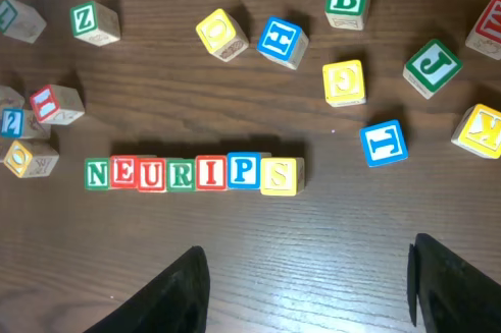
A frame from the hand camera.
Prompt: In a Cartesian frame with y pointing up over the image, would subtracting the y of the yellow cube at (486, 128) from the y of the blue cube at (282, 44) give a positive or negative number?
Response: positive

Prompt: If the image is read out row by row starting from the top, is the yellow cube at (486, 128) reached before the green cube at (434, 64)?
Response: no

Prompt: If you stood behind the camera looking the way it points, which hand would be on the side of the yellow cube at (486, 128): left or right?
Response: right

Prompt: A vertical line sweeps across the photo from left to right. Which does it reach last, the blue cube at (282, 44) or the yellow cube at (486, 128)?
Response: the yellow cube

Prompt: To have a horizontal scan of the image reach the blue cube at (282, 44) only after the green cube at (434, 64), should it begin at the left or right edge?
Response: right

